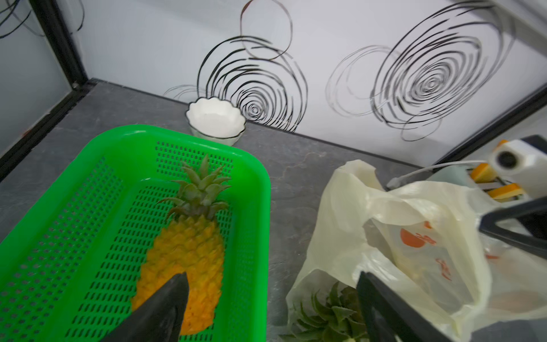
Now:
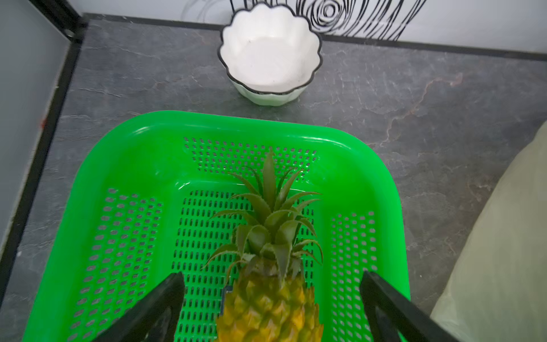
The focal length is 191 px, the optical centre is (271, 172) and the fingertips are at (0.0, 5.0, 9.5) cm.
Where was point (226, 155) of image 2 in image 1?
[179, 159]
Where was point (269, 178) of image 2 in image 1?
[203, 169]
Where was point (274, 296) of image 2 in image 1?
[195, 216]
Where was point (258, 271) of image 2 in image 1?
[188, 208]
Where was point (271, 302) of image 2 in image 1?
[193, 217]
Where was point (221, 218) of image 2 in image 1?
[164, 203]
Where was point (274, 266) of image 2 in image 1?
[199, 206]
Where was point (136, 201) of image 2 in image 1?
[111, 175]
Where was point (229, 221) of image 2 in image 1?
[168, 205]
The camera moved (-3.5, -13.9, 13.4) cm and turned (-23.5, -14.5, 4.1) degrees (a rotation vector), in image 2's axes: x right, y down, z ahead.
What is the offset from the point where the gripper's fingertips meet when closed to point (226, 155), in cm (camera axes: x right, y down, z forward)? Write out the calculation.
Match in image 1: (179, 159)
Lens distortion: small
Corrected for the turn = (179, 159) rotated by (23.5, 14.5, -4.1) degrees = (224, 83)
Parallax in y = 83 − 155 = -72 px
Pixels from centre = 83 − 172 = -89 px
Depth = (focal length × move down − pixels from centre × move ahead) ÷ parallax = (191 × (-13.9) − (-89) × 13.4) ÷ (-72) = (-2654.9 − (-1192.6)) ÷ (-72) = -1462.3 ÷ (-72) = 20.3 cm
Right of the camera = (x − centre x) × depth ÷ focal length = (226 − 271) × 20.3 ÷ 191 = -4.8 cm
Down from the camera = (y − centre y) × depth ÷ focal length = (155 − 172) × 20.3 ÷ 191 = -1.8 cm
From the fingertips = (right, down, depth) − fingertips = (-4.8, -1.8, 20.3) − (0.0, 5.0, 9.5) = (-4.8, -6.8, 10.8) cm
If I closed now, would that point be between the fingertips? no
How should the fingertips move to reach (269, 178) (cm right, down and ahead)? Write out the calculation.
Match in image 1: (203, 169)
Lens distortion: small
Corrected for the turn = (203, 169) rotated by (23.5, 14.5, -4.1) degrees = (248, 91)
Parallax in y = 91 − 178 = -87 px
Pixels from centre = 91 − 172 = -81 px
Depth = (focal length × move down − pixels from centre × move ahead) ÷ parallax = (191 × (-13.9) − (-81) × 13.4) ÷ (-87) = (-2654.9 − (-1085.4)) ÷ (-87) = -1569.5 ÷ (-87) = 18.0 cm
Right of the camera = (x − centre x) × depth ÷ focal length = (269 − 271) × 18.0 ÷ 191 = -0.2 cm
Down from the camera = (y − centre y) × depth ÷ focal length = (178 − 172) × 18.0 ÷ 191 = 0.6 cm
From the fingertips = (right, down, depth) − fingertips = (-0.2, 0.6, 18.0) − (0.0, 5.0, 9.5) = (-0.2, -4.4, 8.5) cm
If I closed now, would that point be between the fingertips? no
